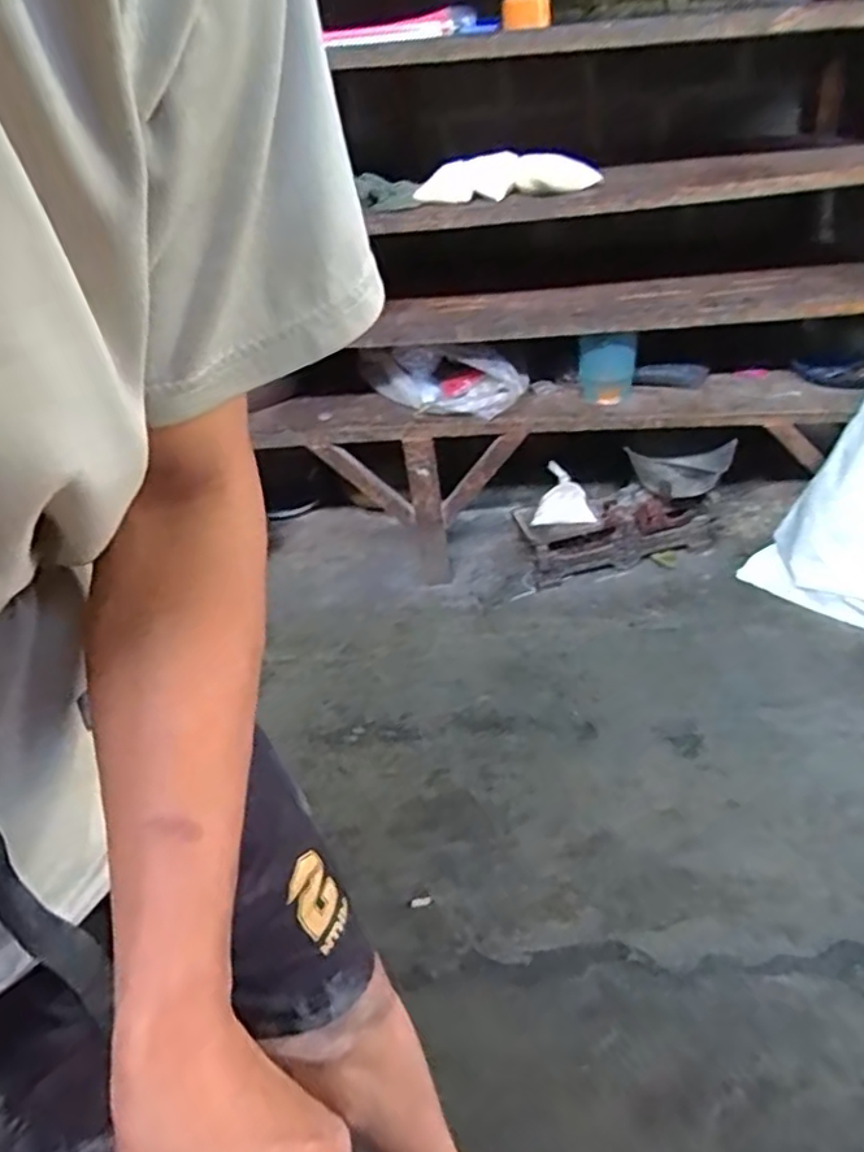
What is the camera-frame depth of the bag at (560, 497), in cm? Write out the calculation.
Opposite edges: (530, 522), (597, 522)
Actual span parallel to the image plane ≈ 15.8 cm
Apparent span = 597 - 530 = 67 px
Focal length ≈ 720 px
Depth = focal length × actual span / apparent span = 720 × 15.8 / 67 = 169.8 cm
